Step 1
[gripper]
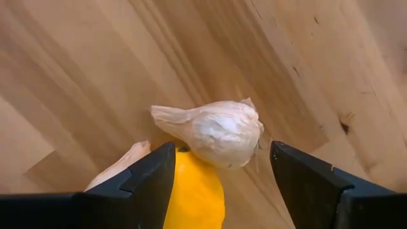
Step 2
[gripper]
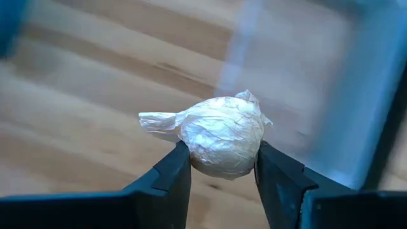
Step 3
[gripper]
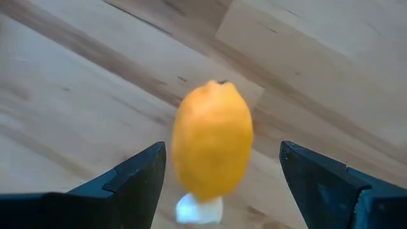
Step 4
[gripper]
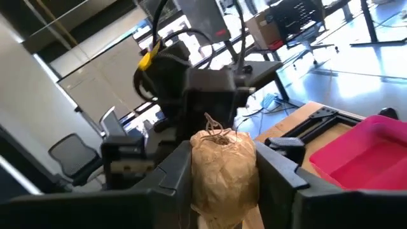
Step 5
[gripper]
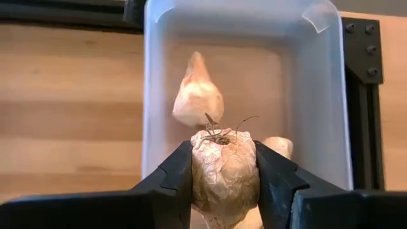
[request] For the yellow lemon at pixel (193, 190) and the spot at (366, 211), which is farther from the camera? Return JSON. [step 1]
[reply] {"answer": "yellow lemon at pixel (193, 190)"}
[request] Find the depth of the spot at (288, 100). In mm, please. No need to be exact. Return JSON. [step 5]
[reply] {"answer_mm": 192}
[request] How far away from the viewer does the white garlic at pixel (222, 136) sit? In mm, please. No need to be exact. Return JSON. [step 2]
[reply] {"answer_mm": 92}
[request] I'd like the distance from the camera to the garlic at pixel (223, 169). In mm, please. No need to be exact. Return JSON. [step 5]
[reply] {"answer_mm": 85}
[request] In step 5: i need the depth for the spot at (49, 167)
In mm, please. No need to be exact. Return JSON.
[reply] {"answer_mm": 168}
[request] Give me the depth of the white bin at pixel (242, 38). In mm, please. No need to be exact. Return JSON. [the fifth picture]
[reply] {"answer_mm": 182}
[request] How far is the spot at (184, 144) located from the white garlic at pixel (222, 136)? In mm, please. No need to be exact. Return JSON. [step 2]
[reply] {"answer_mm": 18}
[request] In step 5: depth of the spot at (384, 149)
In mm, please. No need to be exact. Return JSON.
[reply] {"answer_mm": 199}
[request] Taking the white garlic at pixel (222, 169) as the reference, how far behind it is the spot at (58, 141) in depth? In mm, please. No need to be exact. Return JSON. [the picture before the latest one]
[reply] {"answer_mm": 3015}
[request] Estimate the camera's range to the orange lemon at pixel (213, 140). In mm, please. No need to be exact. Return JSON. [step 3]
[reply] {"answer_mm": 110}
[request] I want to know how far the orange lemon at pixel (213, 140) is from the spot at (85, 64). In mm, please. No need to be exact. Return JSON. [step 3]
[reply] {"answer_mm": 121}
